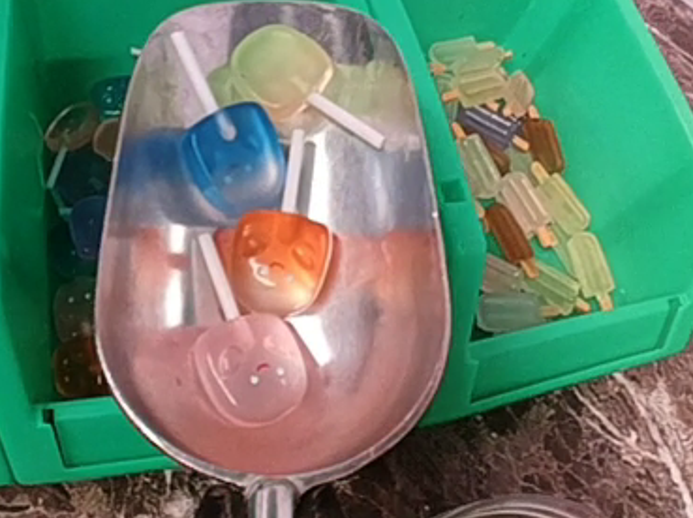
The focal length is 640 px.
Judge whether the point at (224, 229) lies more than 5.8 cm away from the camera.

yes

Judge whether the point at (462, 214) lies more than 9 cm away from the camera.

yes

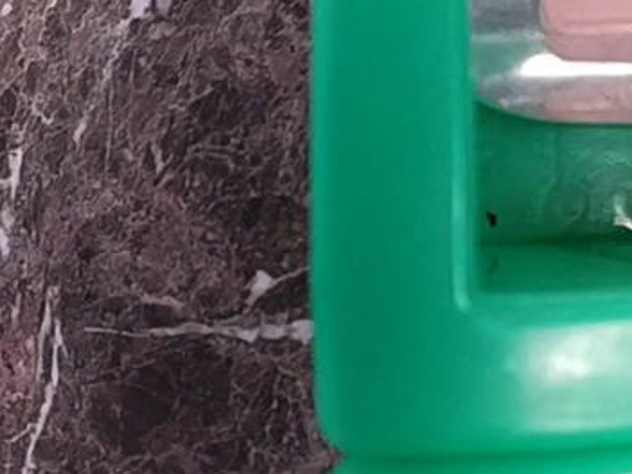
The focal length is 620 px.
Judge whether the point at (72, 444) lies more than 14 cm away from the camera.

yes

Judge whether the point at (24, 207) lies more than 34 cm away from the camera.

no

